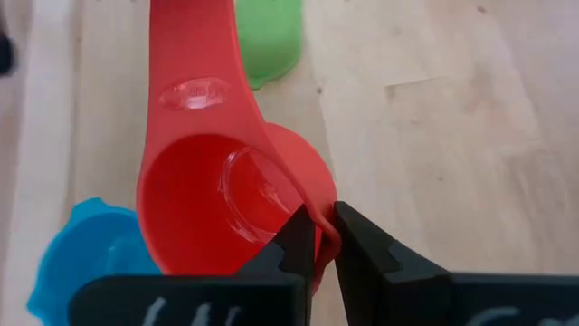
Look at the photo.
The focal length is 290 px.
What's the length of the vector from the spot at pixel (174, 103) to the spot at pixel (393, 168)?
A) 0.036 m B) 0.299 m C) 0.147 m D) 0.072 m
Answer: C
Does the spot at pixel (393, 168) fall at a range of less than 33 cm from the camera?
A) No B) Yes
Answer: B
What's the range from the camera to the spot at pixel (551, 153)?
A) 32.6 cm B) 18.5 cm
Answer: B
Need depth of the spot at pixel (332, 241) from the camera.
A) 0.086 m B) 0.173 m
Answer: A
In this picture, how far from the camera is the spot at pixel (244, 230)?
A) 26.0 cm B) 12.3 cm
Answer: B
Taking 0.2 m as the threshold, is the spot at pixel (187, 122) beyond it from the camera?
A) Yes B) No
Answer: B
